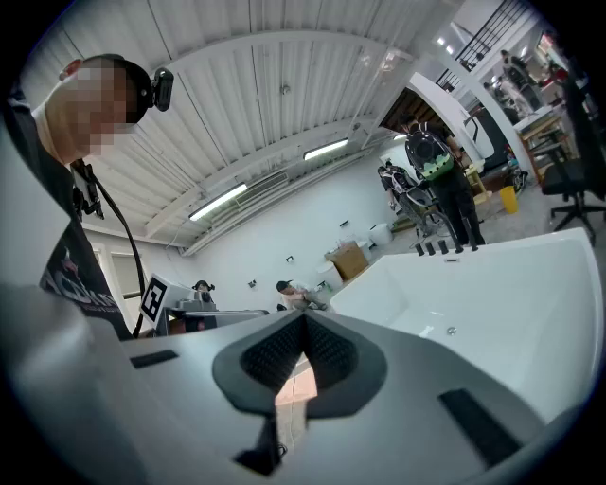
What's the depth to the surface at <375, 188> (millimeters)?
approx. 3899 mm
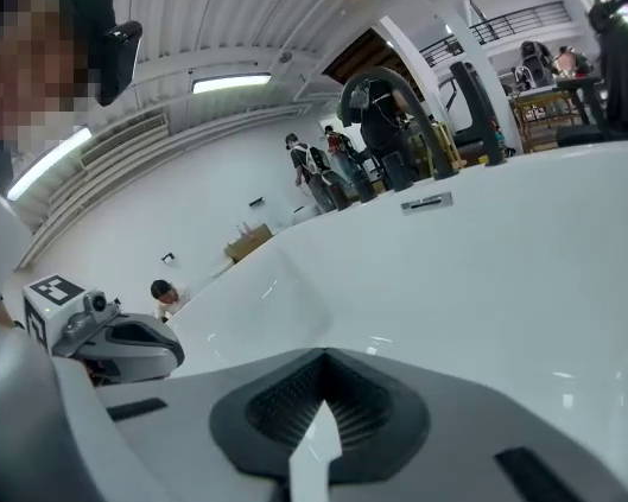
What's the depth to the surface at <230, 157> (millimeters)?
approx. 2843 mm
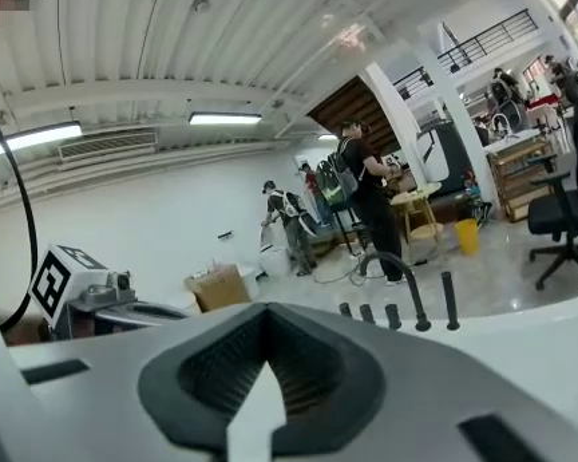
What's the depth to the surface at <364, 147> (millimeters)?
approx. 1512 mm
